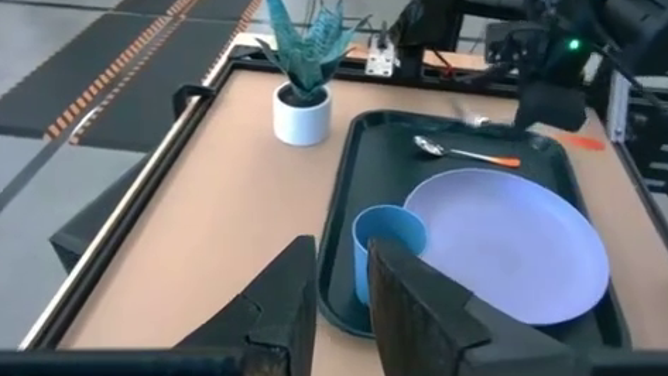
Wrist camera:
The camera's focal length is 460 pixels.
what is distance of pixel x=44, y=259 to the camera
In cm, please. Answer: 159.0 cm.
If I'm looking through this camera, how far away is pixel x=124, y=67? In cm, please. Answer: 252.9 cm.
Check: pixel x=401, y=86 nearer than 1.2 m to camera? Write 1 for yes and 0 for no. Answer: 1
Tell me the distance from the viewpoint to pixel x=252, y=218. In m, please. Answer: 0.635 m.
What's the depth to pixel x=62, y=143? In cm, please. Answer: 203.6 cm.
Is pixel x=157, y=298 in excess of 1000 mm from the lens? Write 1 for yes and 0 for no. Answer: 0
